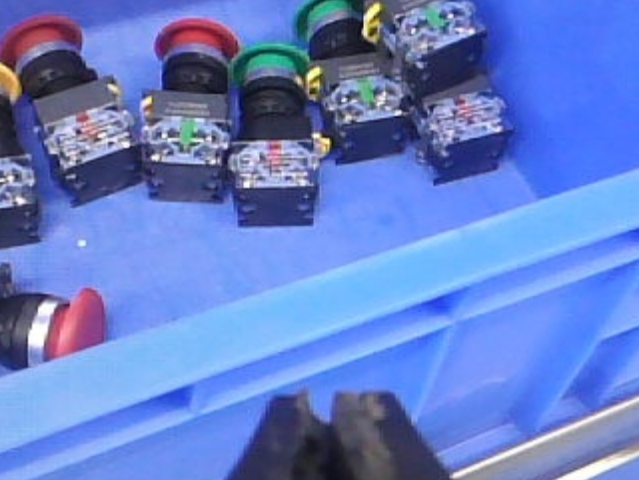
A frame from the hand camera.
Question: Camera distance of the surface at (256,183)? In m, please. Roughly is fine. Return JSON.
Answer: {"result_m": 0.40}

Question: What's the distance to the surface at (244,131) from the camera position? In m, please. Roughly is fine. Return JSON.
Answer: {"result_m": 0.41}

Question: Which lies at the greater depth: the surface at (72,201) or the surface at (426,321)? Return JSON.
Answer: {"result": "surface at (72,201)"}

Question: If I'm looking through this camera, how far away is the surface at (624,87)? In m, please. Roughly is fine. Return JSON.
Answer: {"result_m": 0.36}

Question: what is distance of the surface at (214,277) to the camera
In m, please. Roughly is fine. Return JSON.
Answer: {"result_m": 0.40}

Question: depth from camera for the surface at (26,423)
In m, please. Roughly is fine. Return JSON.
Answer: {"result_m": 0.19}

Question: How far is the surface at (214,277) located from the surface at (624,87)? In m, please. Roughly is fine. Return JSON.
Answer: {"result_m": 0.18}

